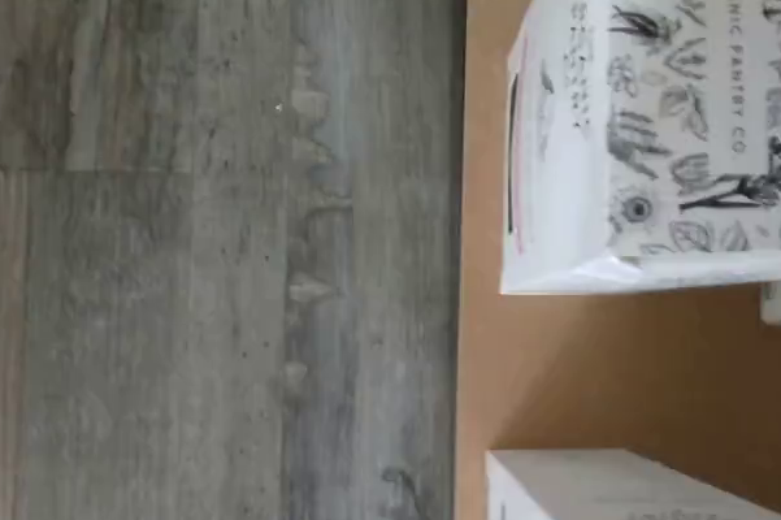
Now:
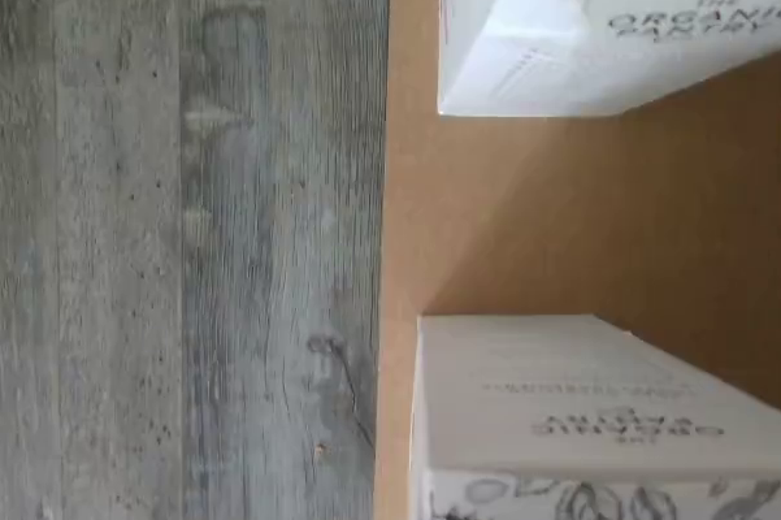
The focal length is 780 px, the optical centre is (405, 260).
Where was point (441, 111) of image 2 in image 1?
[502, 292]
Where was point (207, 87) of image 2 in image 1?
[307, 267]
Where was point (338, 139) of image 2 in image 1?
[409, 307]
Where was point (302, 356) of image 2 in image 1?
[378, 486]
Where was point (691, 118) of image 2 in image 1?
[690, 298]
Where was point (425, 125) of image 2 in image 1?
[489, 301]
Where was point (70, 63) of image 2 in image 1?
[201, 249]
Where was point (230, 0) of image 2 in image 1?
[327, 201]
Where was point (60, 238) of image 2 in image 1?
[185, 388]
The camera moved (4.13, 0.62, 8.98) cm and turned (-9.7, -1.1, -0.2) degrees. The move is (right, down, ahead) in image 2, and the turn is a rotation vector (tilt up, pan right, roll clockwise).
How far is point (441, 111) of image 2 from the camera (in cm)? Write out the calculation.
Same point in image 1: (502, 292)
Lens distortion: small
With the camera's turn undone = (502, 292) rotated by (9.7, 1.1, 0.2) degrees = (518, 160)
Parallax in x = 518 − 441 = 77 px
Pixels from centre = 518 − 405 = 113 px
Depth = (focal length × move right − pixels from centre × move ahead) / parallax = (780 × 4.13 − 113 × 8.98) / 77 = (3221.4 − 1014.74) / 77 = 2206.66 / 77 = 28.7 cm
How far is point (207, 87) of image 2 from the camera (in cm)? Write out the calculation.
Same point in image 1: (307, 267)
Lens distortion: small
With the camera's turn undone = (307, 267) rotated by (9.7, 1.1, 0.2) degrees = (321, 134)
Parallax in x = 321 − 207 = 114 px
Pixels from centre = 321 − 405 = -84 px
Depth = (focal length × move right − pixels from centre × move ahead) / parallax = (780 × 4.13 − (-84) × 8.98) / 114 = (3221.4 − (-754.32)) / 114 = 3975.72 / 114 = 34.9 cm
